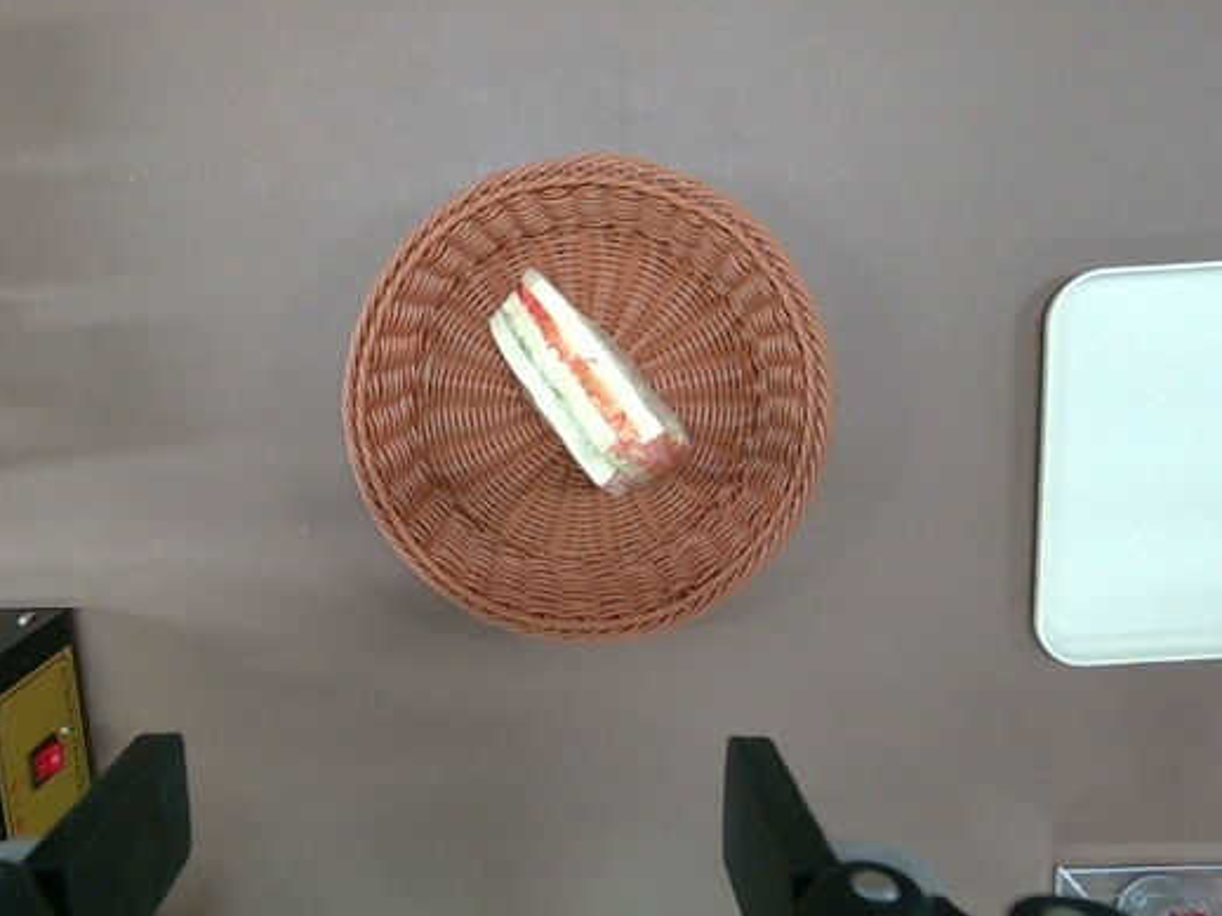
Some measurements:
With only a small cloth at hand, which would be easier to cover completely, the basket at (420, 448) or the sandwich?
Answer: the sandwich
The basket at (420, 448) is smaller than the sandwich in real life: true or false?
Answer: false
